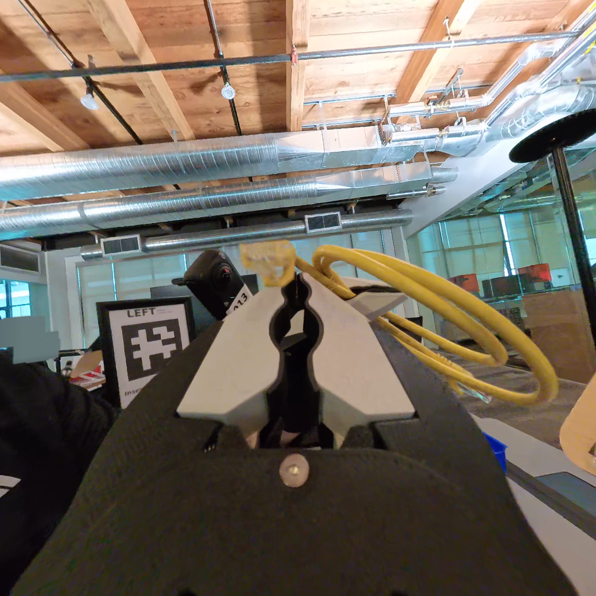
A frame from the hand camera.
Checking: how far is point (142, 182) from my camera right now? (Unit: m) Roughly is fine. Answer in JSON.
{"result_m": 2.8}

Tell me how far into the scene point (214, 149) sits, measured from the camera. (Unit: m) Roughly is fine. Answer in JSON.
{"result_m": 2.6}

From where this photo was taken, how far away is point (94, 448)? (Unit: m) Roughly is fine. Answer in JSON.
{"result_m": 0.4}

Tell me if point (391, 169) is beyond 2 meters from the camera. Answer in JSON.
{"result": true}

How far is point (558, 136) from where the picture was taken? (Unit: m) Roughly is fine. Answer in JSON.
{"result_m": 1.4}

Could you estimate how far point (559, 140) is from the camera? (Unit: m) Roughly is fine. Answer in JSON.
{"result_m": 1.4}

Point (94, 448) is how far from point (195, 399)? (Unit: m) Roughly is fine. Answer in JSON.
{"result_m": 0.4}

Could you work out the distance between point (214, 149) and point (558, 136)? (Unit: m) Roughly is fine. Answer in JSON.
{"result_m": 2.7}

